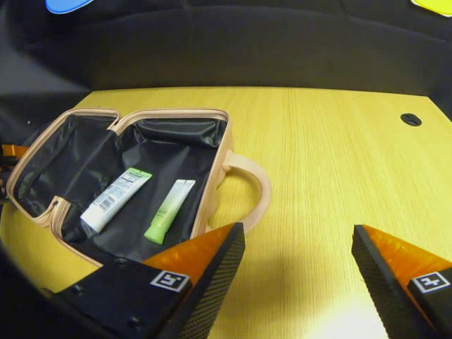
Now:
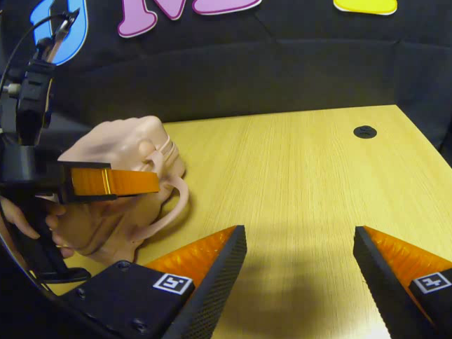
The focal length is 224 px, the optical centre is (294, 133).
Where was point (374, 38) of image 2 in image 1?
[430, 34]
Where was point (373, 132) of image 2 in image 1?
[418, 120]
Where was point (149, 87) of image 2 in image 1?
[184, 43]
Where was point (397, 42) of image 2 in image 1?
[447, 42]
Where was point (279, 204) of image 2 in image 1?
[355, 186]
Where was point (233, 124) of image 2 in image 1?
[275, 95]
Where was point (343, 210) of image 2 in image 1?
[412, 192]
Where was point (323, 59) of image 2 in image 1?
[383, 44]
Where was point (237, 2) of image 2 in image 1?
out of view
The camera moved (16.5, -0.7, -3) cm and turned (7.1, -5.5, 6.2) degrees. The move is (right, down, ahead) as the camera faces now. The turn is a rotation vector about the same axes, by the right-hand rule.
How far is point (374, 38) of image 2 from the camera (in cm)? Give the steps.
Match in image 1: (430, 34)
Lens distortion: too large to triangulate
Depth by eye ≈ 46.7 cm
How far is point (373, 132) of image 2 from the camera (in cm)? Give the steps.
Match in image 1: (418, 120)
Lens distortion: too large to triangulate
Depth by eye ≈ 50.0 cm
